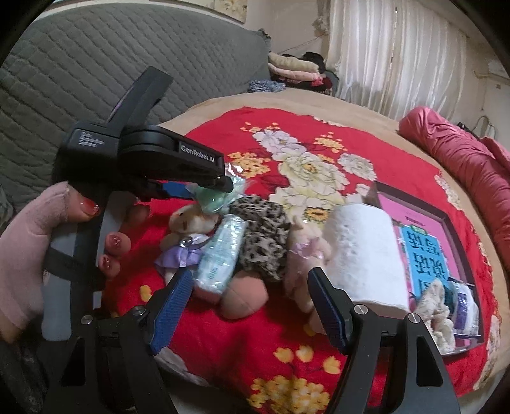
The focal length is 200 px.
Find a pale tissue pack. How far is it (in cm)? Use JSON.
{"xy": [216, 266], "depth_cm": 16.0}
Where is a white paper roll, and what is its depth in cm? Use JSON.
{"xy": [365, 266], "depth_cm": 13.4}
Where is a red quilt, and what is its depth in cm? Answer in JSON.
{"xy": [303, 163], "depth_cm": 41.1}
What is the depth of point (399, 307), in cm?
10.6
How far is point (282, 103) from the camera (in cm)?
83.8
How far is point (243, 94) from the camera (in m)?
1.023
